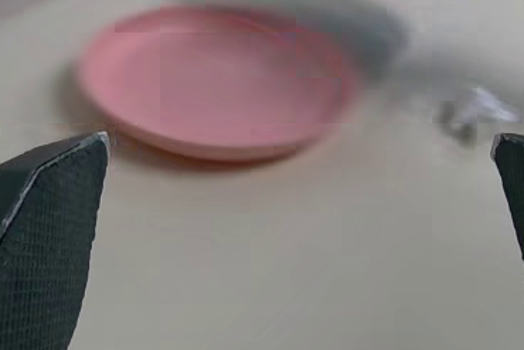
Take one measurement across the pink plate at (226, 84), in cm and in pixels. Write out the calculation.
Physical size ≈ 18.1 cm
Endpoints: (77, 74), (353, 93)
Apparent size = √((353 − 77)² + (93 − 74)²) = 277 px
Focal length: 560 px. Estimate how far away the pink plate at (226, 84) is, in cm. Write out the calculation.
Distance from the camera = focal length × physical size ÷ apparent size = 560 × 18.1 ÷ 277 = 36.6 cm
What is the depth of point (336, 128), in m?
0.376
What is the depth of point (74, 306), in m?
0.085
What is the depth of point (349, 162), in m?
0.346
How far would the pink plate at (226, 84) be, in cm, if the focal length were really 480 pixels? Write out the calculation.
Distance from the camera = focal length × physical size ÷ apparent size = 480 × 18.1 ÷ 277 = 31.4 cm
